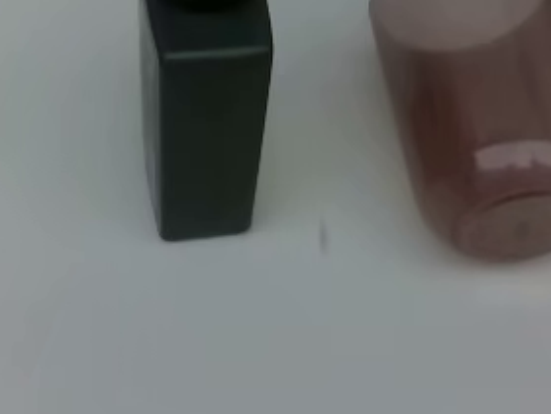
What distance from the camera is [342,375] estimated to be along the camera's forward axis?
0.394 metres

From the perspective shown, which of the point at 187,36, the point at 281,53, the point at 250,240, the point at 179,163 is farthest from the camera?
the point at 281,53

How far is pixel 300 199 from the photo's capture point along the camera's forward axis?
1.416ft

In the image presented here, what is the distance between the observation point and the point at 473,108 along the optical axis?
392mm

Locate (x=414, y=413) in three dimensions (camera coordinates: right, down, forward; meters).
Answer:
(0.044, 0.064, 0.389)

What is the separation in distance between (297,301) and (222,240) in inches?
1.35

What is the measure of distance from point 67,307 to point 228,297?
0.054 metres

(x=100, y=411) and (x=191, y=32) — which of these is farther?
(x=100, y=411)

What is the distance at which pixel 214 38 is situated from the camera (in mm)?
321

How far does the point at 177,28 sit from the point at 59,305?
12.3cm

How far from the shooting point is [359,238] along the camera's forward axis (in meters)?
0.424

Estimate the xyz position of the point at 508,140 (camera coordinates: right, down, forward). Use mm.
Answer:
(74, -22, 386)

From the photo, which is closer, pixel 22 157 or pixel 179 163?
pixel 179 163

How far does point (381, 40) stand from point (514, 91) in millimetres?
58

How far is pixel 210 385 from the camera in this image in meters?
0.389

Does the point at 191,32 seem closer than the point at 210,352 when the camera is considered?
Yes

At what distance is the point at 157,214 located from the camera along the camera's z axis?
40.7cm

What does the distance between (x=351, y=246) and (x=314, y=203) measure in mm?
22

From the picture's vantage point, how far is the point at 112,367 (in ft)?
1.278

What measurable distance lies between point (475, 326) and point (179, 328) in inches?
3.88

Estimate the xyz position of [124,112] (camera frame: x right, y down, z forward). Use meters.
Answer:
(-0.057, -0.035, 0.447)

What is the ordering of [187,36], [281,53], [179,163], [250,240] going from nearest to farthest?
[187,36]
[179,163]
[250,240]
[281,53]

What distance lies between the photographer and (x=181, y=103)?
0.337m
